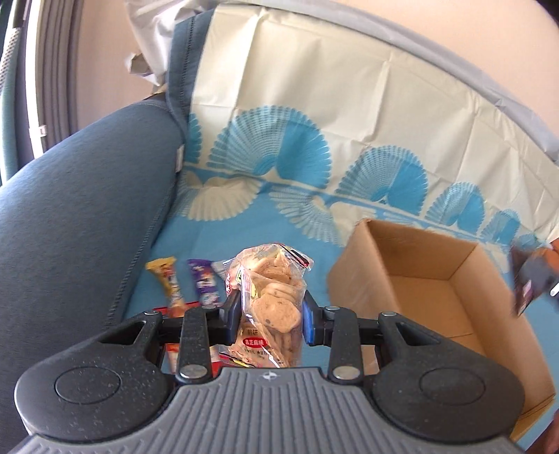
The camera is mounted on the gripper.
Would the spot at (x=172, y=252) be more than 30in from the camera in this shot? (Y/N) N
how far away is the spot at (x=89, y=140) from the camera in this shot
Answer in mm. 286mm
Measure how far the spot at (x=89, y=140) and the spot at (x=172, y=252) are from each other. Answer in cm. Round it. 22cm
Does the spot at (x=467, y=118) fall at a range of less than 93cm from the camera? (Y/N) Y
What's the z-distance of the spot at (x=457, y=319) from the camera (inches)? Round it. 14in
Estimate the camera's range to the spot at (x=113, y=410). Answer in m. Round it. 0.04m
